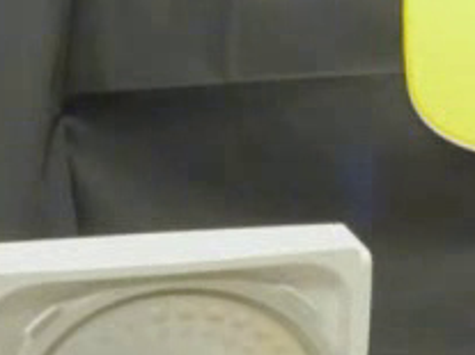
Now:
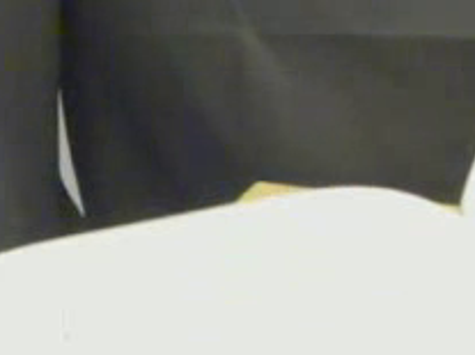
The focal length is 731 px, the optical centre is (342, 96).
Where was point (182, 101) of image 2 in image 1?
out of view
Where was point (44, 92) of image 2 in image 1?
out of view
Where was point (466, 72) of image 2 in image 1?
out of view
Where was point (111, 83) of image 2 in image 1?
out of view
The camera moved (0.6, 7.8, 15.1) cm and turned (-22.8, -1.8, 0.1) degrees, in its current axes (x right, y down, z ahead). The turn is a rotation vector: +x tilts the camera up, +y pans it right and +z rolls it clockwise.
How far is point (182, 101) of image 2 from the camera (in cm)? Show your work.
In image 1: out of view, so can't triangulate
Depth ≈ 94.3 cm
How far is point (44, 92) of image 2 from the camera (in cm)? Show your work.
In image 1: out of view, so can't triangulate
Depth ≈ 97.3 cm
